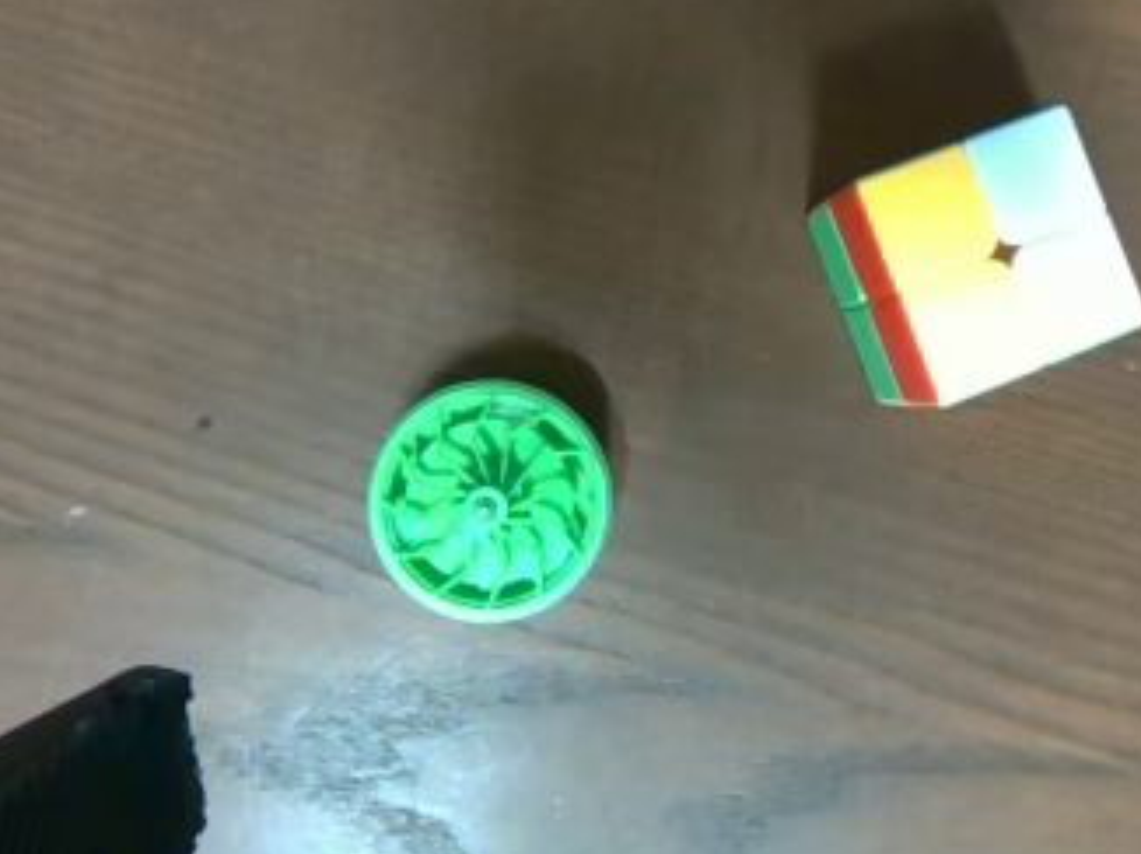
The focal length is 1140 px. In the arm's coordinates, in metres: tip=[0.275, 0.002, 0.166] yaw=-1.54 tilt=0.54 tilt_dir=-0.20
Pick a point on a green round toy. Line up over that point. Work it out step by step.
Green round toy: pixel (491, 481)
Spot straight below the gripper: (612, 524)
Error right in the image ≈ -0.028 m
Error up in the image ≈ 0.011 m
Image right, in the arm's axes = (cos(yaw), sin(yaw)) = (cos(-1.54), sin(-1.54)) = (0.031, -1.000)
Image up, in the arm's axes = (-sin(yaw), cos(yaw)) = (1.000, 0.031)
Move = error right · image right + error up · image up = -0.028 · (0.031, -1.000) + 0.011 · (1.000, 0.031) = (0.010, 0.028) m
Target = tip + move = (0.275, 0.002) + (0.010, 0.028) = (0.285, 0.030) m
Distance to move = √(0.010² + 0.028²) = 0.030 m
Already lined up (within 0.02 m)? 0.030 ≥ 0.02, so no
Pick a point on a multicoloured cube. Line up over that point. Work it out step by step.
Multicoloured cube: pixel (967, 243)
Spot straight below the gripper: (612, 524)
Error right in the image ≈ 0.068 m
Error up in the image ≈ 0.061 m
Image right, in the arm's axes = (cos(yaw), sin(yaw)) = (cos(-1.54), sin(-1.54)) = (0.031, -1.000)
Image up, in the arm's axes = (-sin(yaw), cos(yaw)) = (1.000, 0.031)
Move = error right · image right + error up · image up = 0.068 · (0.031, -1.000) + 0.061 · (1.000, 0.031) = (0.063, -0.066) m
Target = tip + move = (0.275, 0.002) + (0.063, -0.066) = (0.338, -0.064) m
Distance to move = √(0.063² + (-0.066)²) = 0.091 m
Already lined up (within 0.02 m)? 0.091 ≥ 0.02, so no
